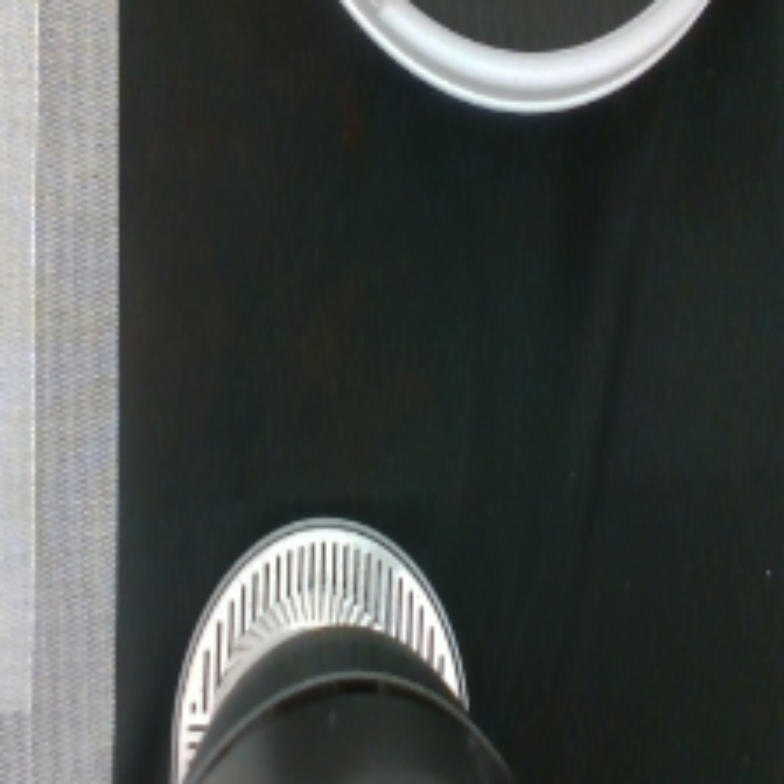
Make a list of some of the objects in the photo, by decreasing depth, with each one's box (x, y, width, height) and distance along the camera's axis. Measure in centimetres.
silver ring: [343, 0, 364, 112], 47.3 cm
round metal grate: [172, 518, 297, 266], 44.2 cm

